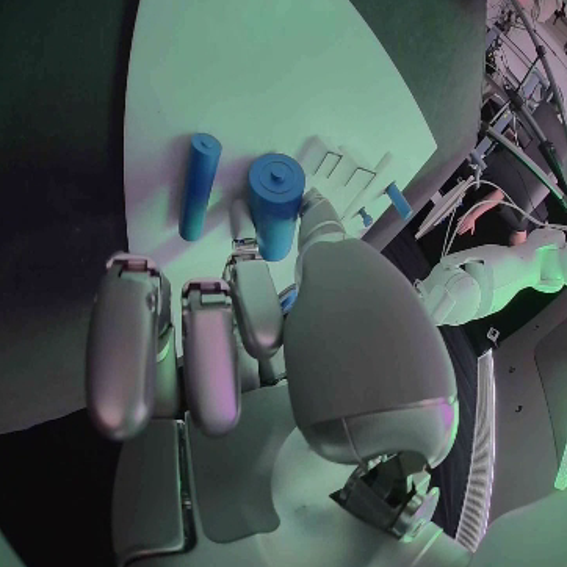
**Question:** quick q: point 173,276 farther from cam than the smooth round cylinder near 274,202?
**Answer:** Yep

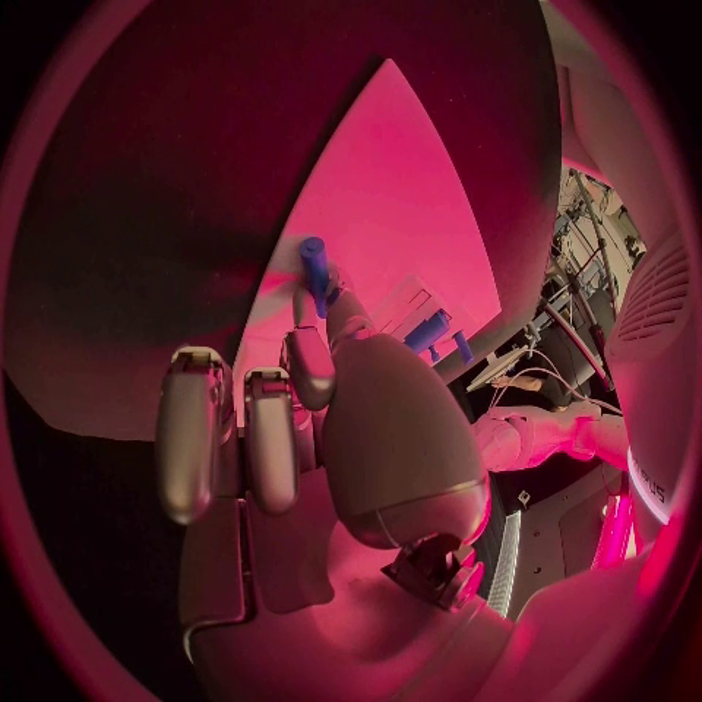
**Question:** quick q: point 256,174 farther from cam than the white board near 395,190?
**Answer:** Nope

